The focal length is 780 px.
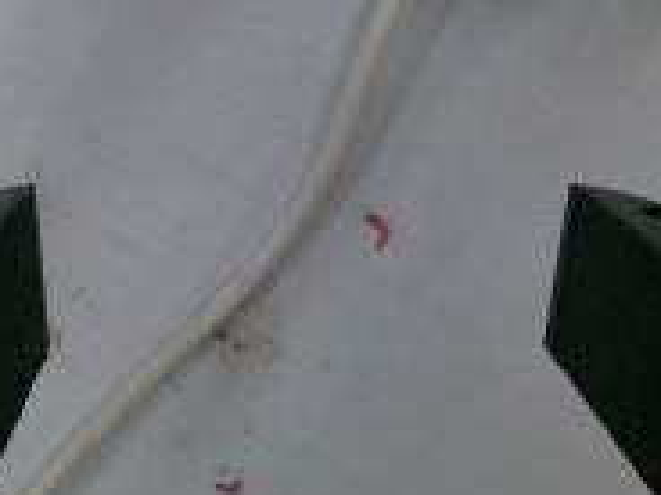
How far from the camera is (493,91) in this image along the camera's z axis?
0.223 m

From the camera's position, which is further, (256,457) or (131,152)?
(256,457)

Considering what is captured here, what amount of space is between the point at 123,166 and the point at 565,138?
0.417ft

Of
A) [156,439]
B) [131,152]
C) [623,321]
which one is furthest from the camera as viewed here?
[156,439]

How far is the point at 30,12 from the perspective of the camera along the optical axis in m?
0.221

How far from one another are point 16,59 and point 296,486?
0.159 meters

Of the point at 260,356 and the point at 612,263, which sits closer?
the point at 612,263

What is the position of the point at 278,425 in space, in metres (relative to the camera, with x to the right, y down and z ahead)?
(-0.017, 0.056, 0.247)

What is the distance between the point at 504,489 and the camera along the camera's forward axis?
0.249 m

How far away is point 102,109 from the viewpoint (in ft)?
0.744

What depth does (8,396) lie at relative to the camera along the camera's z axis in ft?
0.305

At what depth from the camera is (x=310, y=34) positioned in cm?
22.0

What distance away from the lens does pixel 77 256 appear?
0.777 feet

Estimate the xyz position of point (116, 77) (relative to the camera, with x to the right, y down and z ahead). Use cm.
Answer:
(-6.4, -5.1, 22.5)

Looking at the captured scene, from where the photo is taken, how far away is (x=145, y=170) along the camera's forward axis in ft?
0.756

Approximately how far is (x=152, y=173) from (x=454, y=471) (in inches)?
5.12

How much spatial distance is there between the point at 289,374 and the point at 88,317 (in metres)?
0.066

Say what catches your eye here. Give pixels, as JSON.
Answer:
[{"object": "cord", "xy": [314, 202]}]
